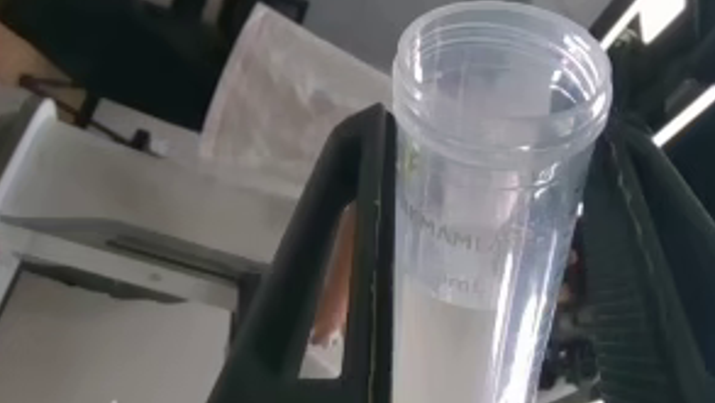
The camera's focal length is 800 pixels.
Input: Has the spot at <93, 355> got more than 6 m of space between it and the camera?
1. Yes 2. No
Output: 2. No
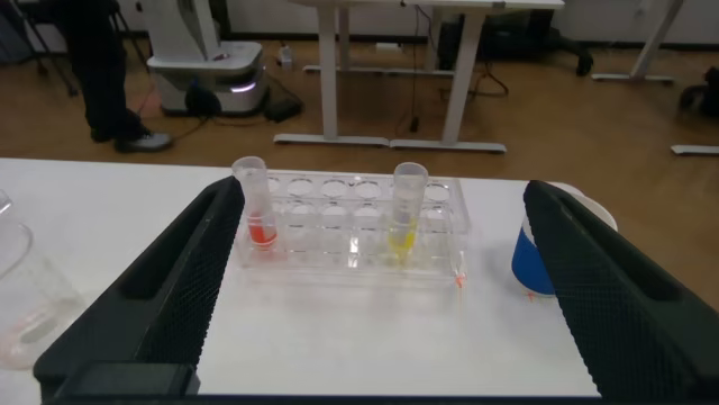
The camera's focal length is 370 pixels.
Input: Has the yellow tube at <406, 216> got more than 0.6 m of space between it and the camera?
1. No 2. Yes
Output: 1. No
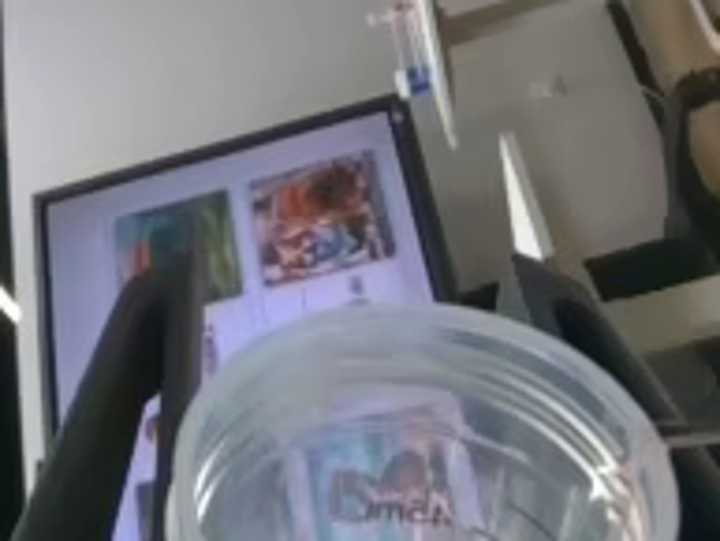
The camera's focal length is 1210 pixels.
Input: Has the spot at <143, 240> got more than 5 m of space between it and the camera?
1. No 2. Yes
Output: 1. No
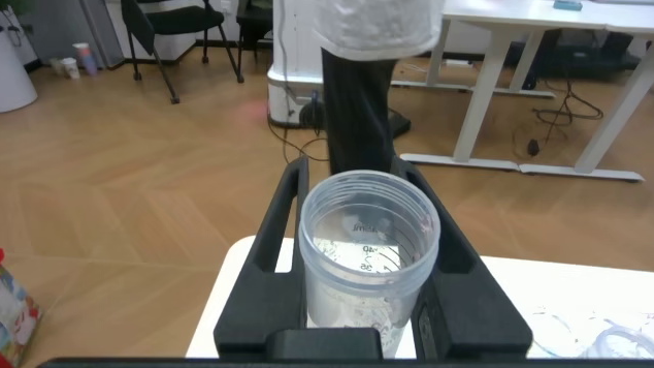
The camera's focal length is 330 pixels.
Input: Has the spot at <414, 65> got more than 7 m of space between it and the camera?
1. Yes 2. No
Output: 2. No
